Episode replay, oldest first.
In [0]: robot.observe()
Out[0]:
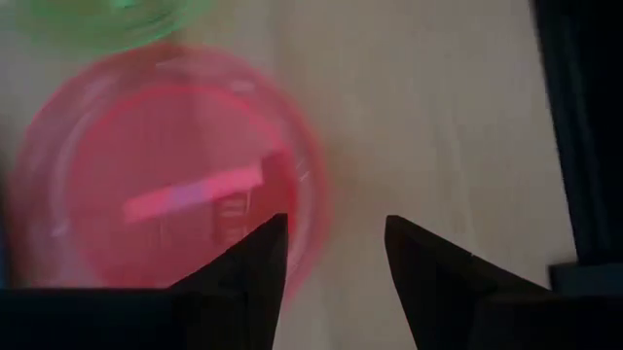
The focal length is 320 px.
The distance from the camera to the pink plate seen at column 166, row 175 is 0.170 m.
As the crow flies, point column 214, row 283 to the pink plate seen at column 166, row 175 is 0.127 m.
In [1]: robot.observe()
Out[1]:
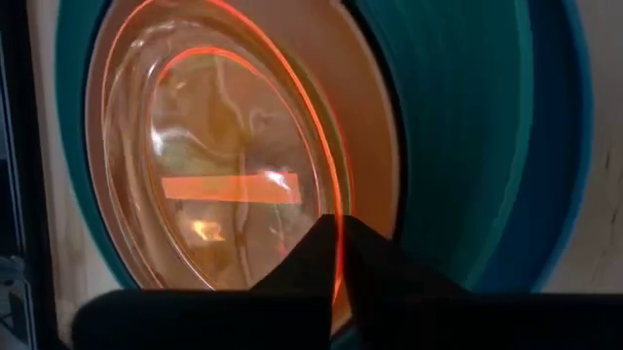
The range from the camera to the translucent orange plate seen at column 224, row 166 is 0.158 m.
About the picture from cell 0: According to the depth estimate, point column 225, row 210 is 0.172 m from the camera.
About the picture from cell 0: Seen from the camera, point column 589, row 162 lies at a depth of 0.189 m.
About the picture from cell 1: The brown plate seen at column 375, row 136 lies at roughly 0.121 m from the camera.
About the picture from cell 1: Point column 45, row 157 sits 0.277 m from the camera.
